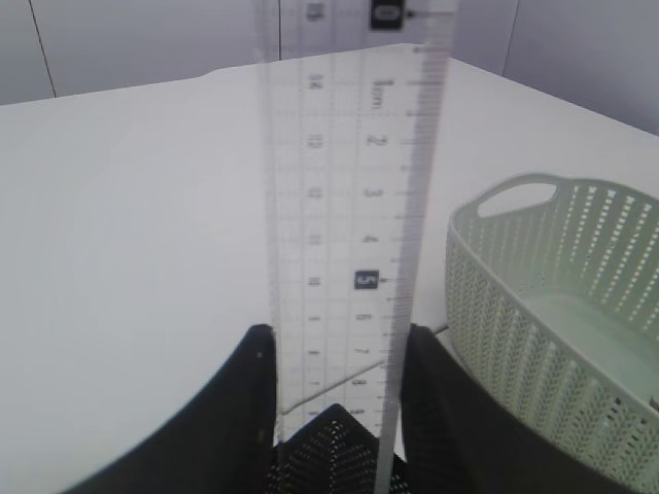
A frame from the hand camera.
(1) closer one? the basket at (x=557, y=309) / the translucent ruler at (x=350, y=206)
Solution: The closer one is the translucent ruler.
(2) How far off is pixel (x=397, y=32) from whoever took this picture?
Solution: Depth: 9.2 centimeters.
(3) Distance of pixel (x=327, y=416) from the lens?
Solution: 13.2 centimeters from the camera.
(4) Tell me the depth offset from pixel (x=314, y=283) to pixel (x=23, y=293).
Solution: It's 24.9 centimeters deeper.
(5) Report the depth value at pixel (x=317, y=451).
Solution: I'd estimate 13.6 centimeters.
